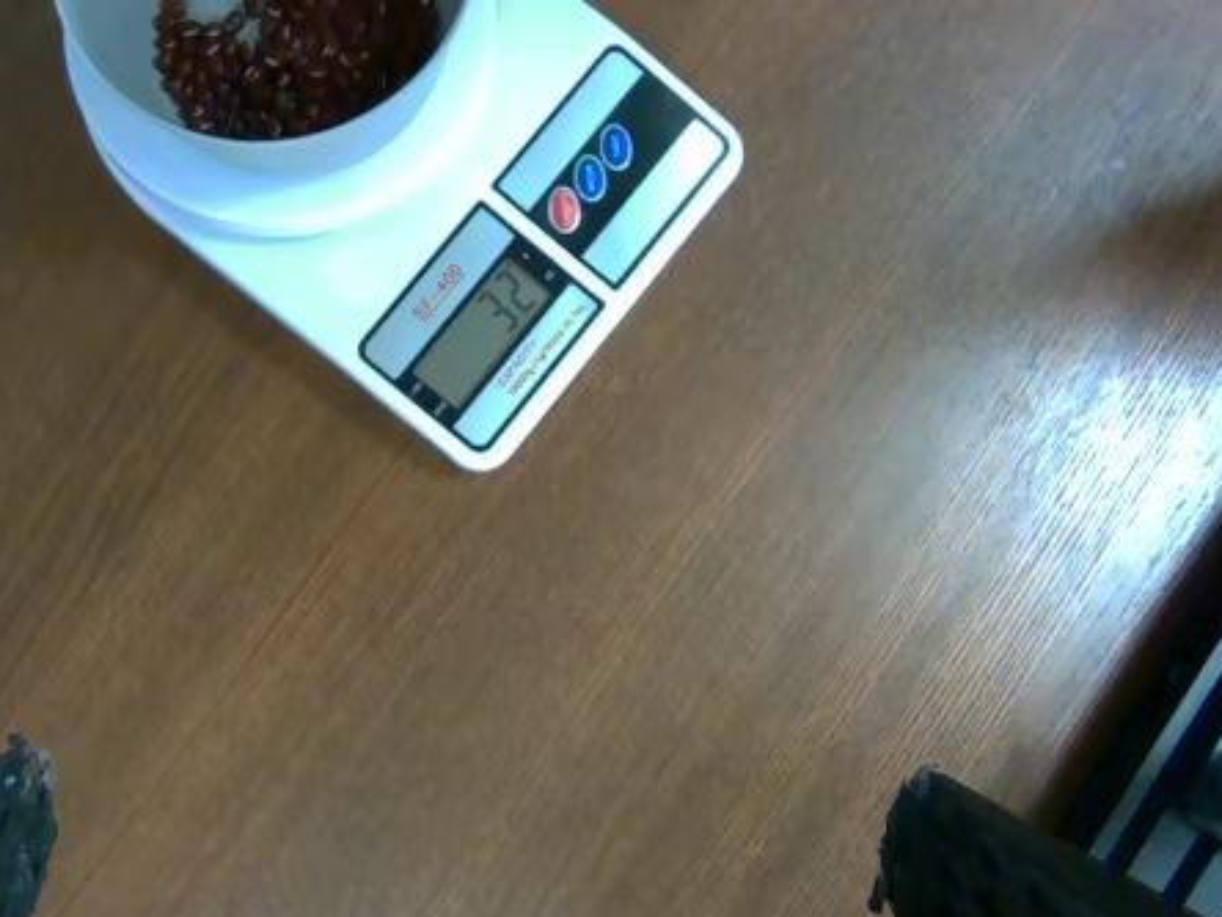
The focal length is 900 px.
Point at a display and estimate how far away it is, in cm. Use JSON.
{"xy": [502, 312], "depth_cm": 30.3}
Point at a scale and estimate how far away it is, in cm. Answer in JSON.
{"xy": [455, 260], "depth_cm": 30.2}
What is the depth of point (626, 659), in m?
0.310
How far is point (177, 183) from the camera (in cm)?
28.5
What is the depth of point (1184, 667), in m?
0.301
